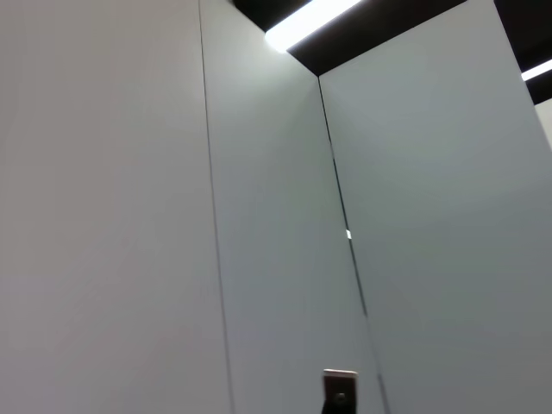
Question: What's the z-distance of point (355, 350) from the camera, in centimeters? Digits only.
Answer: 96.0

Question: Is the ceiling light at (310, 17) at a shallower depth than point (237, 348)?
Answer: Nope.

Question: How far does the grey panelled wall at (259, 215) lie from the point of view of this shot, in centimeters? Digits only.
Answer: 85.4

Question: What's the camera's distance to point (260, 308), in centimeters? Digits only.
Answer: 77.0

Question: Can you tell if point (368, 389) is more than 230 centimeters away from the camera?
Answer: Nope.

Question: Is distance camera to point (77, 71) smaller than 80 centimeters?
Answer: Yep.

